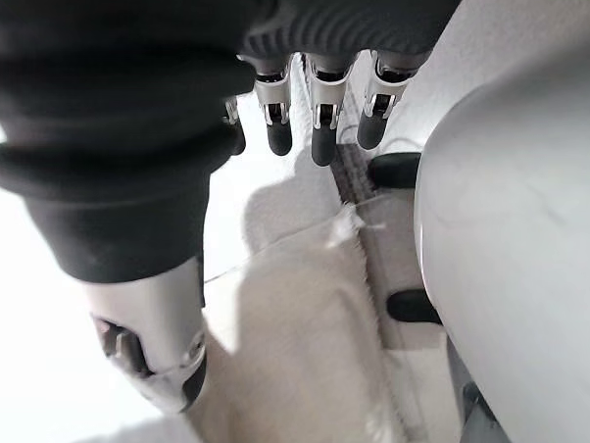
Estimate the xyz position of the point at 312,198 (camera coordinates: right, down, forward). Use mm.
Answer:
(26, -35, 480)

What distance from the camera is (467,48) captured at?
55.0cm

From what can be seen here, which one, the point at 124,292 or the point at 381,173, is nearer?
the point at 124,292

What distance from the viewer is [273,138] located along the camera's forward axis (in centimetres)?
18.9

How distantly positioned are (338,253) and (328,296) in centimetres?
7.0

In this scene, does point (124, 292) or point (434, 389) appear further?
point (434, 389)

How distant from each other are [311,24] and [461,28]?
0.613 m

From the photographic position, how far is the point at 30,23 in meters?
0.041

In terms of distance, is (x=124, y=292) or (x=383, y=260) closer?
(x=124, y=292)

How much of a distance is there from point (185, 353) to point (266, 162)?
0.392m

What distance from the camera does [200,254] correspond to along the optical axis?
7.4 centimetres

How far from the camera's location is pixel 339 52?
0.087 meters

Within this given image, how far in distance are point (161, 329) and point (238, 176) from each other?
14.70 inches

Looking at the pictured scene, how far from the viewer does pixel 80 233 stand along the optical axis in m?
0.056

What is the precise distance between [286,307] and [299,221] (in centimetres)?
12.7

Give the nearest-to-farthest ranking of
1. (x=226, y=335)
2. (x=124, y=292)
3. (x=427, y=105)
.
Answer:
(x=124, y=292) → (x=226, y=335) → (x=427, y=105)

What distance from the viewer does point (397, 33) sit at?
0.081 metres

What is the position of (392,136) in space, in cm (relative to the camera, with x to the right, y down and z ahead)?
(18.9, -16.5, 61.8)

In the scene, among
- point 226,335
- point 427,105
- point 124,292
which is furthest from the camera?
point 427,105

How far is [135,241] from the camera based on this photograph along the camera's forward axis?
60mm

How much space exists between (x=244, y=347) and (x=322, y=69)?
0.386 m

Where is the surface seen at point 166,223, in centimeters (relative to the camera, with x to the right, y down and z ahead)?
(-2.6, 0.1, 6.2)

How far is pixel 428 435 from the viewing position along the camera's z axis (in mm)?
673
